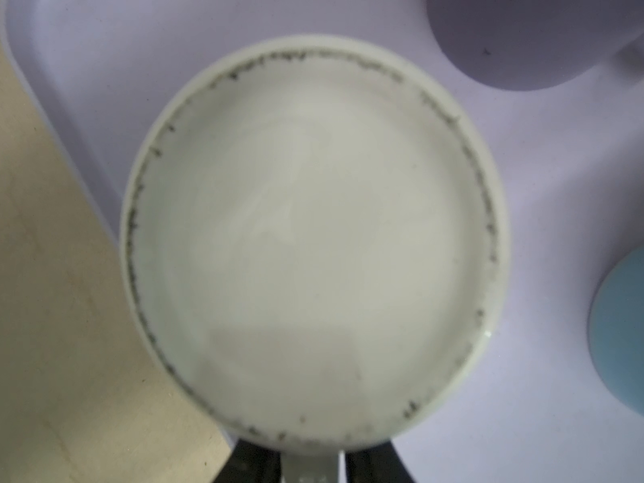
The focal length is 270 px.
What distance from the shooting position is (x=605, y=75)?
116mm

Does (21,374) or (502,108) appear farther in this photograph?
(21,374)

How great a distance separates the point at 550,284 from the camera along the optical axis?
0.411ft

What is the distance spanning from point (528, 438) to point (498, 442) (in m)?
0.01

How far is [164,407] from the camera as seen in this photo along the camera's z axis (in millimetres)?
146

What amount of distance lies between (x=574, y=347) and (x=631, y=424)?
4.1 centimetres

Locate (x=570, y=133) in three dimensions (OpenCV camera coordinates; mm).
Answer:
(108, -44, 119)

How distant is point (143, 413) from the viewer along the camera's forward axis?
147 mm

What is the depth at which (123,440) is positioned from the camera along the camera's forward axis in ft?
0.49

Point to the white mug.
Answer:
(314,234)

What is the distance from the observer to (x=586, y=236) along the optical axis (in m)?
0.12

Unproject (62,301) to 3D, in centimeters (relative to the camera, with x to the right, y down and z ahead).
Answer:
(-14.1, 3.1, 14.6)

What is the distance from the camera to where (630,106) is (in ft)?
0.38

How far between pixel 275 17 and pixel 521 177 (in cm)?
13.2

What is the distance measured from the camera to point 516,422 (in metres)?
0.13

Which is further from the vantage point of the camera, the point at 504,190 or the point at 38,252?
the point at 38,252

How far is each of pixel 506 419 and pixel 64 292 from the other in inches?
9.18
